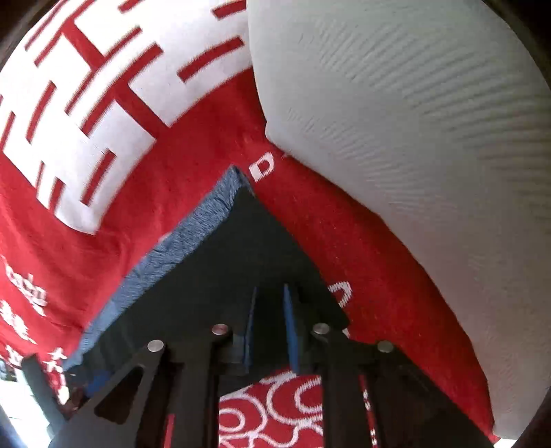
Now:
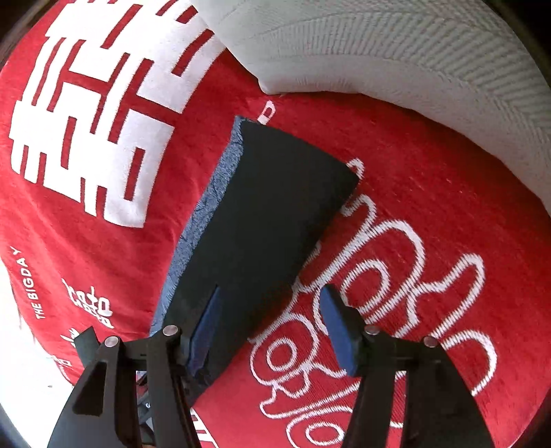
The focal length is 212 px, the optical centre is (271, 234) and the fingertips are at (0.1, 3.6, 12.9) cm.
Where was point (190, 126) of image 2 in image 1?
[173, 146]
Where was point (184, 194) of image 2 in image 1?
[145, 215]
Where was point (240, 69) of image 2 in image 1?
[253, 102]
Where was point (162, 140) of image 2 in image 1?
[138, 150]
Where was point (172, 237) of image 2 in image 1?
[120, 252]
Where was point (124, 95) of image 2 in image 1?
[115, 81]
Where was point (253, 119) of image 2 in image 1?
[245, 165]
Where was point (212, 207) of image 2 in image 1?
[176, 258]
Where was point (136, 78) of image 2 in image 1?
[136, 64]
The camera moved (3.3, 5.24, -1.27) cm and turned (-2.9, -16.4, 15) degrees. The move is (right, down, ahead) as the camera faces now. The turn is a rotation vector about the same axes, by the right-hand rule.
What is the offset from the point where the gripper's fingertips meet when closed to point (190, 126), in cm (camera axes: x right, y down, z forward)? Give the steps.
In image 1: (173, 146)
Lens distortion: too large to triangulate
Estimated depth ≈ 22.1 cm
Right of the camera ≈ -10.0 cm
Down from the camera ≈ -13.2 cm
From the fingertips = (right, down, depth) − fingertips = (-10.0, -13.2, 22.1) − (0.1, 3.6, 12.9) = (-10.1, -16.8, 9.2) cm
Between the fingers? no
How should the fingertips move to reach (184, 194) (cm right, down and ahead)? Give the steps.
In image 1: (145, 215)
Lens distortion: too large to triangulate
Estimated depth ≈ 27.5 cm
Right of the camera ≈ -12.2 cm
Down from the camera ≈ -5.7 cm
From the fingertips = (right, down, depth) − fingertips = (-12.2, -5.7, 27.5) − (0.1, 3.6, 12.9) = (-12.3, -9.3, 14.6) cm
Between the fingers? no
